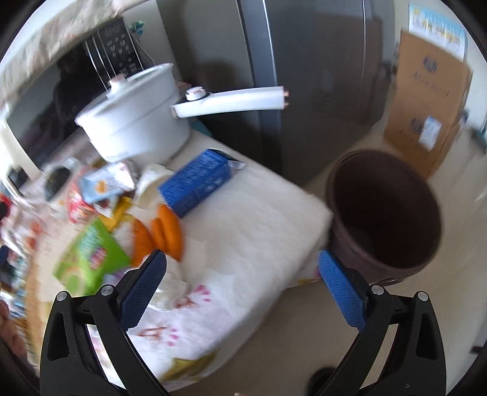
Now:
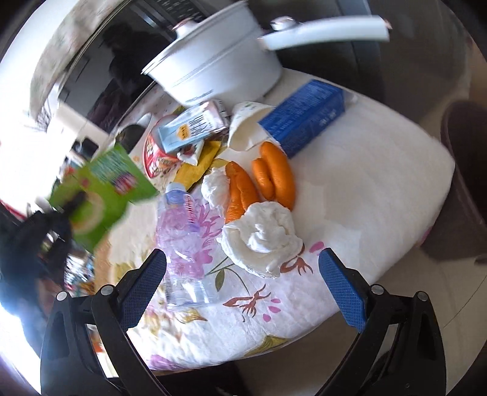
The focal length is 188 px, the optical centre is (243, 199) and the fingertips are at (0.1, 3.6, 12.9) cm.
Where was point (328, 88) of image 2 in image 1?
[217, 158]
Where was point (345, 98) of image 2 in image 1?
[232, 166]
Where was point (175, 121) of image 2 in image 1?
[95, 174]
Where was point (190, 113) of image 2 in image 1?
[107, 170]
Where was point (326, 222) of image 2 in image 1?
[206, 270]
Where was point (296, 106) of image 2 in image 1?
[187, 175]
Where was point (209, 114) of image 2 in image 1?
[122, 174]
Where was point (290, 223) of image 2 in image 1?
[178, 270]
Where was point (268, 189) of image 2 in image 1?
[162, 244]
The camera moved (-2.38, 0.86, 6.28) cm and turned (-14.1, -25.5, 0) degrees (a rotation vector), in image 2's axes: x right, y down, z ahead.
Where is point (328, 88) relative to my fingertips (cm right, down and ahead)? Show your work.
In image 1: (217, 158)
Lens distortion: too large to triangulate
Depth by eye ≈ 18.5 cm
Right of the camera ≈ 10.4 cm
Down from the camera ≈ -13.7 cm
Offset = (right, down, depth) - fingertips = (10.4, -13.7, 18.5) - (0.1, 3.6, 12.9) = (10.3, -17.3, 5.6) cm
Between the fingers? no
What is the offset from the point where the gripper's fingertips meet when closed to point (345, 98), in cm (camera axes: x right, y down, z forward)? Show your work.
In image 1: (232, 166)
Lens distortion: too large to triangulate
Depth by eye ≈ 18.7 cm
Right of the camera ≈ 13.0 cm
Down from the camera ≈ -12.8 cm
Offset = (right, down, depth) - fingertips = (13.0, -12.8, 18.7) - (0.1, 3.6, 12.9) = (12.9, -16.4, 5.8) cm
Between the fingers? no
